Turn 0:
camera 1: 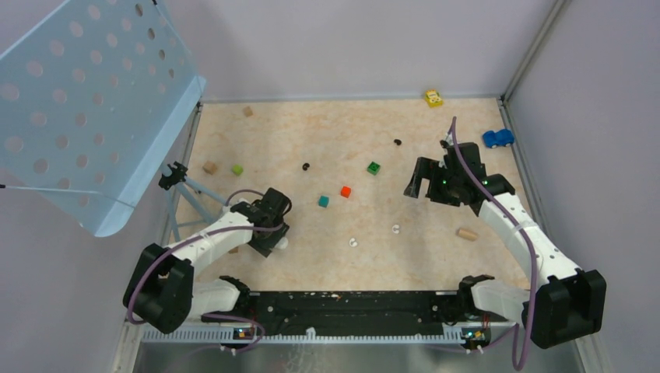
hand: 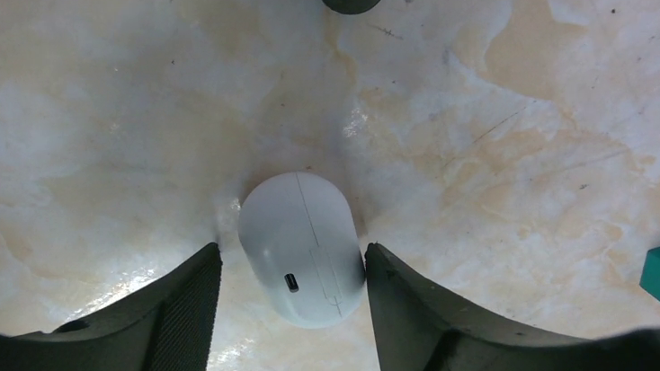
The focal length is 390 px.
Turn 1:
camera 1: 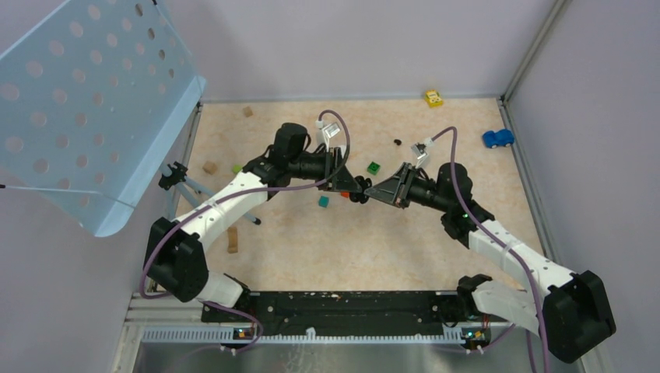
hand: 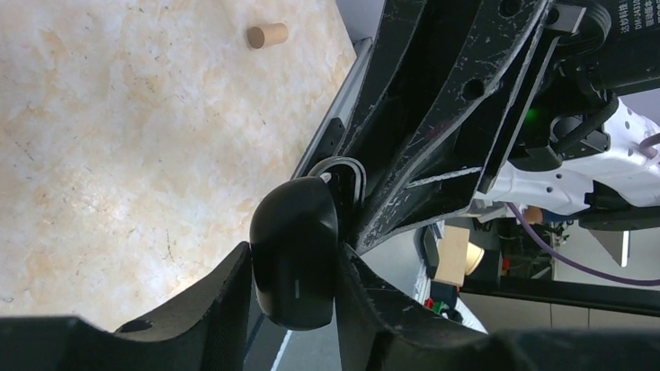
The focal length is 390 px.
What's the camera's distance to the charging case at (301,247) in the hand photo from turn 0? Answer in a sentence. Relative to the camera, the charging case at (301,247) in the hand photo from turn 0 sits at a depth of 127 millimetres.
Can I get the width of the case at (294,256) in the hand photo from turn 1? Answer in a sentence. To grasp the case at (294,256) in the hand photo from turn 1, the gripper must open about 30 millimetres.
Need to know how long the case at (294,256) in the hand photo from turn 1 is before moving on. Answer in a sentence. In the real world, the longest dimension of the case at (294,256) in the hand photo from turn 1 is about 55 millimetres.
